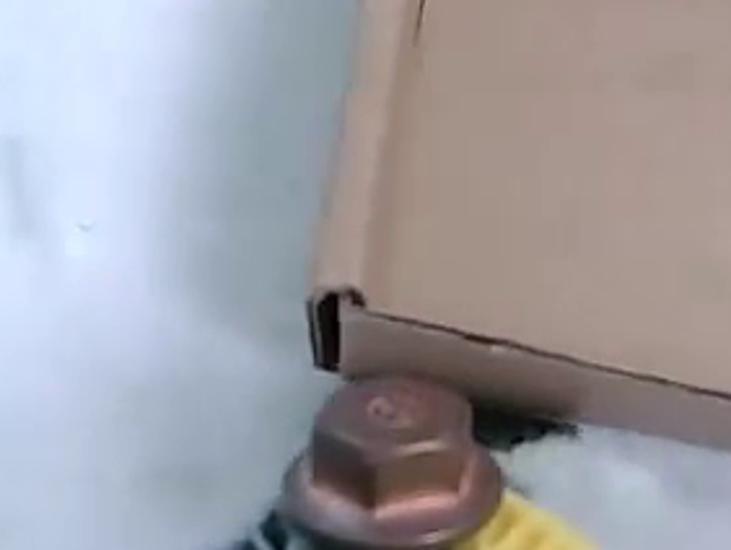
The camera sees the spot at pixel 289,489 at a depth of 5 inches.
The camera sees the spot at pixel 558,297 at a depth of 7 inches.
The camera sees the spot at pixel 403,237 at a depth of 7 inches.
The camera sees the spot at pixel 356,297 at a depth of 6 inches.
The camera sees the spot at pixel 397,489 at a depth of 4 inches.
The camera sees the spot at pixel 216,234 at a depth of 7 inches.
